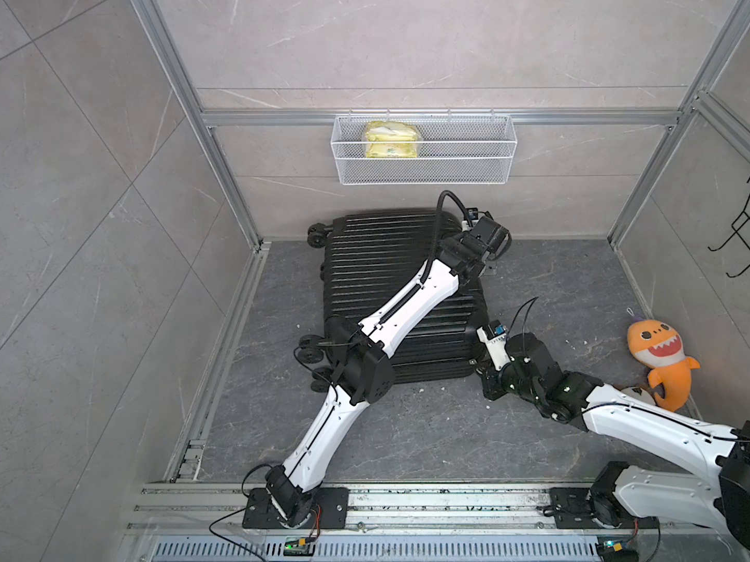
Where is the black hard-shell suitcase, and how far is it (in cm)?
(446, 344), 78.4 cm
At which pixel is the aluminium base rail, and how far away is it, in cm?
(415, 521), 74.4 cm
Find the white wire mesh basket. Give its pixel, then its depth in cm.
(450, 148), 91.4 cm
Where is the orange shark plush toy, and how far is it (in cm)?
(656, 345), 90.1 cm
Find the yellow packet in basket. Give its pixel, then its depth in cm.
(383, 140), 89.0 cm
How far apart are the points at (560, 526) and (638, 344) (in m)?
0.457
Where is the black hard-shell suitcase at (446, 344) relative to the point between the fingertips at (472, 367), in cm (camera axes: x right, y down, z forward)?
-6.2, -6.3, -5.6
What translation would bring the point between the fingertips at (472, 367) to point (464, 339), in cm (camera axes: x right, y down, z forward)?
-2.4, -7.1, -5.4
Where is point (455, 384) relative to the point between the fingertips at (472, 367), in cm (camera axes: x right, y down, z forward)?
-2.8, 6.3, 8.3
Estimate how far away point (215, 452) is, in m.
0.828
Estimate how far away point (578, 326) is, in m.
1.030
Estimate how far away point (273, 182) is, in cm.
110.3
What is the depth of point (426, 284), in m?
0.622
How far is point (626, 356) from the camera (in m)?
0.960
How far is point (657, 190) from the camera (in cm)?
108.1
